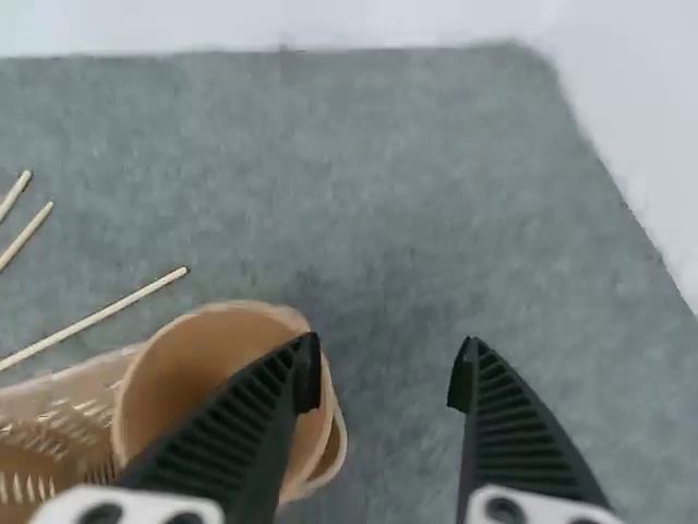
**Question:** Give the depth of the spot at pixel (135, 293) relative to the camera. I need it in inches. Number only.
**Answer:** 14.5

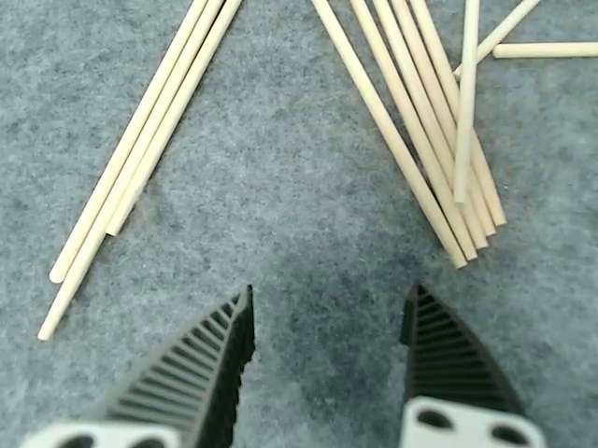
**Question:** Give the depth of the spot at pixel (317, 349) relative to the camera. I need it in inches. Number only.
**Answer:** 5.8

